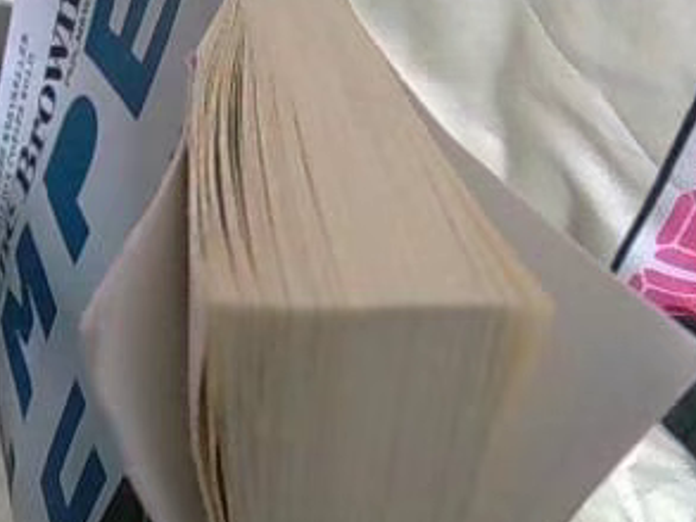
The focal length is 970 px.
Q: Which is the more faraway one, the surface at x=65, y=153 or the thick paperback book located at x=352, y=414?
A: surface at x=65, y=153
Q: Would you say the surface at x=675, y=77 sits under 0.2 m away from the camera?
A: Nope.
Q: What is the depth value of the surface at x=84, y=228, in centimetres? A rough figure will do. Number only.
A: 14
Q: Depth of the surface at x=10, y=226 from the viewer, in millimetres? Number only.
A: 163
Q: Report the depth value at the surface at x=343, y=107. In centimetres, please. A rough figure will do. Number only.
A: 8
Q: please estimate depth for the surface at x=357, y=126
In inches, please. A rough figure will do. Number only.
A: 3
